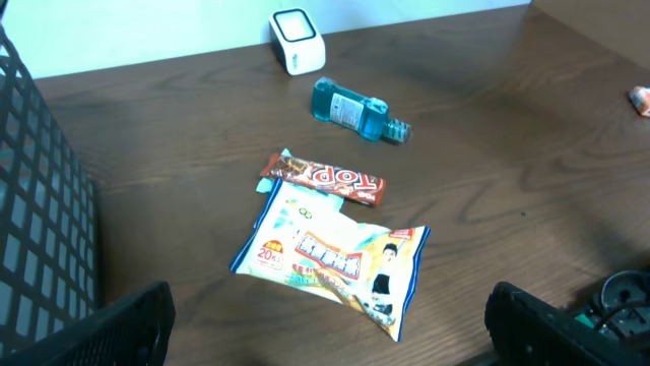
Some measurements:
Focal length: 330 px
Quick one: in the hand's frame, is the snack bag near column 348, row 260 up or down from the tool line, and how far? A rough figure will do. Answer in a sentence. The TCP, moving up or down in the gripper frame to center on the snack bag near column 348, row 260, needs to go 7 inches down.
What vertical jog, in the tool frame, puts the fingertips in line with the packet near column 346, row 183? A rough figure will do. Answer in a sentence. The up/down move of the end effector in its own frame that lines it up with the packet near column 346, row 183 is 5 inches down.
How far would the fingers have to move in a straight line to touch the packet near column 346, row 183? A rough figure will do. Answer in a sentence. Distance from the claw tips to the packet near column 346, row 183 is estimated at 15 inches.
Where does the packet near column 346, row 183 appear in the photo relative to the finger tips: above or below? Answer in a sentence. The packet near column 346, row 183 appears above the finger tips in the photo.
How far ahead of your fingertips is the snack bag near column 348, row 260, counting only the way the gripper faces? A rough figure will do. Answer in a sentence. The along-axis distance from the fingertips to the snack bag near column 348, row 260 works out to 10 inches.
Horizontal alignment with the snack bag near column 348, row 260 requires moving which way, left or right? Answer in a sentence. In the photo, the snack bag near column 348, row 260 is found to the right of the gripper.
